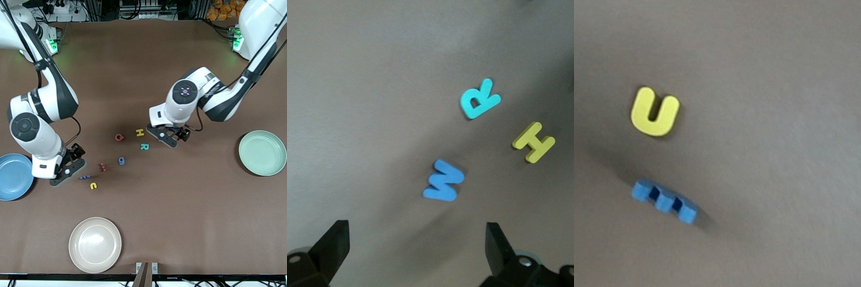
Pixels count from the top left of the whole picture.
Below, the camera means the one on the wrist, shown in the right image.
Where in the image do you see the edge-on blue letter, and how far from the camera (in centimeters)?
(666,201), 25.7 centimeters

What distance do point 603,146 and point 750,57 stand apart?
9.7 cm

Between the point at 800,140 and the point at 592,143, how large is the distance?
118 mm

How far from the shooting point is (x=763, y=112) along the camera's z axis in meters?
0.28

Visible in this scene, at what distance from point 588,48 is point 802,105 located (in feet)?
0.41

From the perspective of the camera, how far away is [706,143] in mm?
278

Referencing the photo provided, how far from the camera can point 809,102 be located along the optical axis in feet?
0.91

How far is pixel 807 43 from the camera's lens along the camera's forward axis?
27.6 centimetres

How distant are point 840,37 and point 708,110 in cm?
8.5

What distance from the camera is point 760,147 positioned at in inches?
11.00

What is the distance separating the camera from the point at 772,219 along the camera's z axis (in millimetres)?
283

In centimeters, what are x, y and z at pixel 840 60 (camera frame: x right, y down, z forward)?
(6.9, -4.7, 27.8)

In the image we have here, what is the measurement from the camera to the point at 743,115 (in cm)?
27.8

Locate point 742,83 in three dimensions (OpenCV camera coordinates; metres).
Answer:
(0.014, -0.034, 0.276)

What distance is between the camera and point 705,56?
0.27 m
